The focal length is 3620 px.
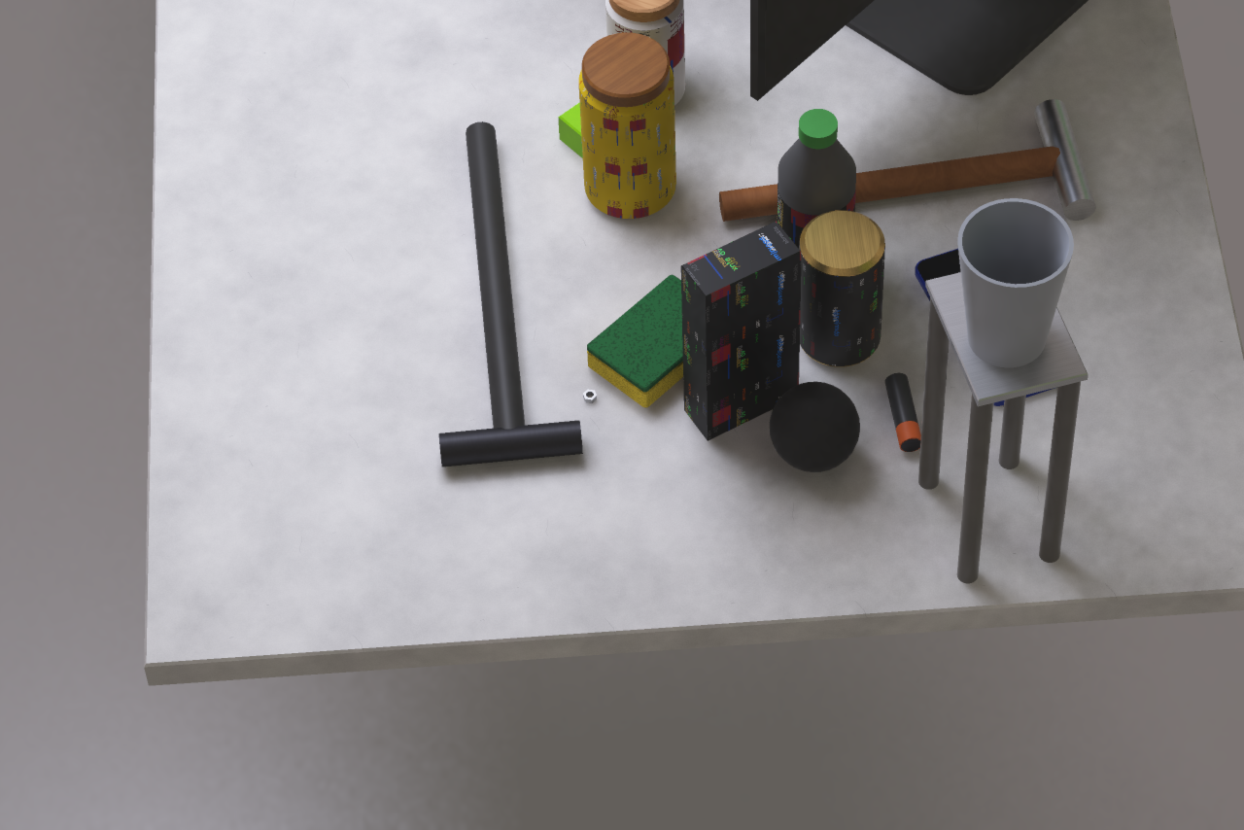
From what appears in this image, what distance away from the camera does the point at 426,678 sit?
3.759 m

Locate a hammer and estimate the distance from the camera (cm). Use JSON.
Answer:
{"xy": [959, 174], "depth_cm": 295.4}

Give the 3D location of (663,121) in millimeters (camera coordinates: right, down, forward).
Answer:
(33, -234, 2881)

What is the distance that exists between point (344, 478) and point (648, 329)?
0.268 meters

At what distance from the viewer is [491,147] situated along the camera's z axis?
9.794 ft

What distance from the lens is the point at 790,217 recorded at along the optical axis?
9.300ft

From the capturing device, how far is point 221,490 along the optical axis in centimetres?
281.1

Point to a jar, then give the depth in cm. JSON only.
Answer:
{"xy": [628, 125], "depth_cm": 286.6}

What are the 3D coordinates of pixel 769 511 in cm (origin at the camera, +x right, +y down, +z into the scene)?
(11.3, 7.4, 278.4)

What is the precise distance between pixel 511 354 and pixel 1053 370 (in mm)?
490

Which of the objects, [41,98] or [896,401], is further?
[41,98]

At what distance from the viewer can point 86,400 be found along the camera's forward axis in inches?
157.08

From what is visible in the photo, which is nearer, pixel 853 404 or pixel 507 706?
pixel 853 404

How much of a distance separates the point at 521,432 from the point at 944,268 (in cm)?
37.9

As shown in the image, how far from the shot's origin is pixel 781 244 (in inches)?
106.70

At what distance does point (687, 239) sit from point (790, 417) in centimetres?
25.0

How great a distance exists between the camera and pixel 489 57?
3077 mm

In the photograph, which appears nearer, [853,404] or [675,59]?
[853,404]

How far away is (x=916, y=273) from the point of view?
2.913m
